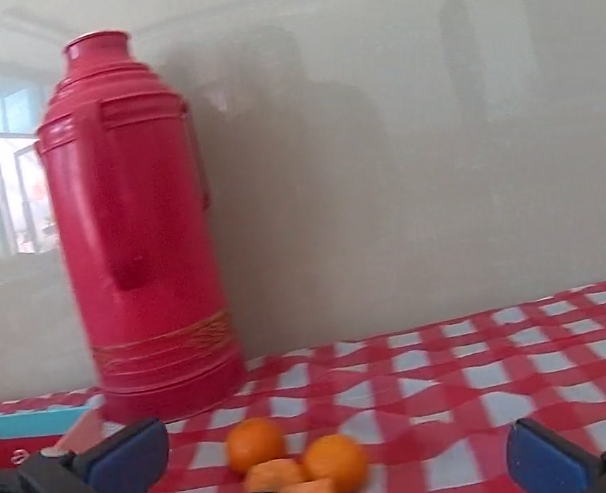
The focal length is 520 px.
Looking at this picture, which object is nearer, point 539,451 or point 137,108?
point 539,451

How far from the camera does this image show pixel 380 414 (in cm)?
35.3

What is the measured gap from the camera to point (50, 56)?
1.859 feet

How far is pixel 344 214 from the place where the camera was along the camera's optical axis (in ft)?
1.847

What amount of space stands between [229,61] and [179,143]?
0.145 m

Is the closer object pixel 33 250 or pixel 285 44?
pixel 285 44

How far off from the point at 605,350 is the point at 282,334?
0.343 metres

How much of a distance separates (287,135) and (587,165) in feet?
1.112

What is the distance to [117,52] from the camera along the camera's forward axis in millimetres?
450

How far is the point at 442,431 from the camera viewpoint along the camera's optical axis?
0.311m

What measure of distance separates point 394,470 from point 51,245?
49.4 cm

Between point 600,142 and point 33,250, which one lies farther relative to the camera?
point 33,250

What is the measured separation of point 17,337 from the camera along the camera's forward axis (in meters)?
0.615

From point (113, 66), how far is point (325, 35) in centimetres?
23.0

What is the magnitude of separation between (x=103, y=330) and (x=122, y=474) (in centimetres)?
36.6

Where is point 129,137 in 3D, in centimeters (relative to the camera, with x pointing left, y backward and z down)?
(14.5, -41.6, -9.2)

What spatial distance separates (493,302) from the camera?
0.559 meters

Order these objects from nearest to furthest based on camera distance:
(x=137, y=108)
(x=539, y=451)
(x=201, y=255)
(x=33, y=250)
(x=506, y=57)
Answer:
1. (x=539, y=451)
2. (x=137, y=108)
3. (x=201, y=255)
4. (x=506, y=57)
5. (x=33, y=250)

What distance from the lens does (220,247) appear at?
1.893 feet

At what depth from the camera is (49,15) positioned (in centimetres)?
56.0

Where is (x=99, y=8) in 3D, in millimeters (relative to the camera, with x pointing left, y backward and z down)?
(246, -555, -289)

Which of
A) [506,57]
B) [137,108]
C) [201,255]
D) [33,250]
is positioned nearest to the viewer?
[137,108]

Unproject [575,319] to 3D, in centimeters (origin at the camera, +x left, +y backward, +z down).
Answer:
(-26.1, -45.3, 6.6)
